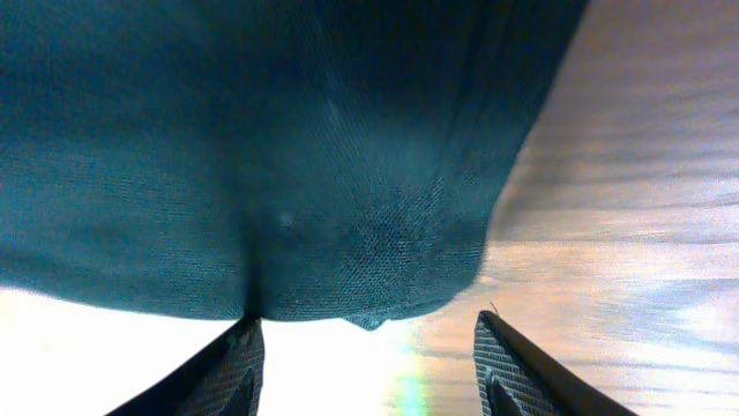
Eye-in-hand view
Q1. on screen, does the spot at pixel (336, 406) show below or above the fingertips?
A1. Below.

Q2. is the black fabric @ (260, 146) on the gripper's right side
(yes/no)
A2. No.

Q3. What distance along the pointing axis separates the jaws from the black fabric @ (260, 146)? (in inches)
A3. 0.5in.

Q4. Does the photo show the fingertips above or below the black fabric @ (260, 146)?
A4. Below.

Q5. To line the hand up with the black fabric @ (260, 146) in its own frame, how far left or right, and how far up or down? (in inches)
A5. Left by 0.9in; up by 1.9in.

